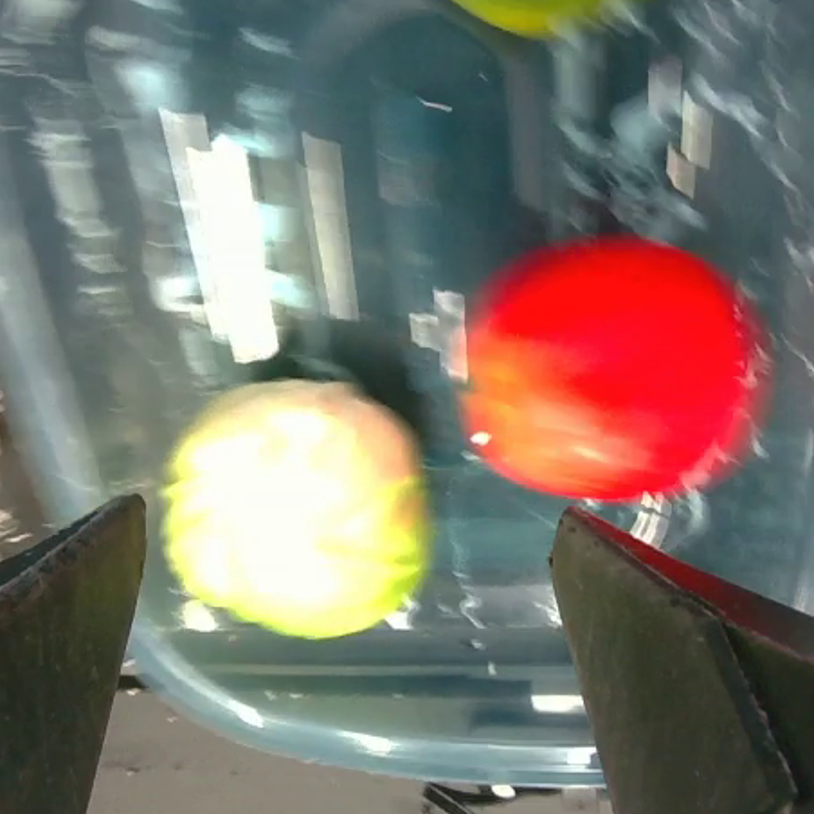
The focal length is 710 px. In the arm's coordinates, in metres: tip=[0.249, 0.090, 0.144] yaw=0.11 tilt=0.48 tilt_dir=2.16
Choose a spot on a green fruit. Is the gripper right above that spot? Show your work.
Green fruit: pixel (294, 490)
Spot straight below the gripper: (431, 323)
Error right in the picture: about -0.032 m
Error up in the picture: about -0.034 m
Picture right, in the arm's axes = (cos(yaw), sin(yaw)) = (cos(0.11), sin(0.11)) = (0.994, 0.110)
Picture up, in the arm's axes = (-sin(yaw), cos(yaw)) = (-0.110, 0.994)
Move = error right * picture right + error up * picture up = -0.032 * (0.994, 0.110) + (-0.034) * (-0.110, 0.994) = (-0.028, -0.037) m
Goal = tip + move = (0.249, 0.090) + (-0.028, -0.037) = (0.221, 0.053) m
Distance to move = sqrt((-0.028)^2 + (-0.037)^2) = 0.046 m
Lined up (within 0.02 m)? 0.046 >= 0.02, so no
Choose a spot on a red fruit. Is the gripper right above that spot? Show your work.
Red fruit: pixel (618, 361)
Spot straight below the gripper: (431, 323)
Error right in the picture: about 0.061 m
Error up in the picture: about 0.014 m (measured in the arm's xy plane; from this camera angle, the point appears below the landing spot)
Picture right, in the arm's axes = (cos(yaw), sin(yaw)) = (cos(0.11), sin(0.11)) = (0.994, 0.110)
Picture up, in the arm's axes = (-sin(yaw), cos(yaw)) = (-0.110, 0.994)
Move = error right * picture right + error up * picture up = 0.061 * (0.994, 0.110) + 0.014 * (-0.110, 0.994) = (0.059, 0.021) m
Goal = tip + move = (0.249, 0.090) + (0.059, 0.021) = (0.308, 0.111) m
Distance to move = sqrt(0.059^2 + 0.021^2) = 0.063 m
Lined up (within 0.02 m)? 0.063 >= 0.02, so no
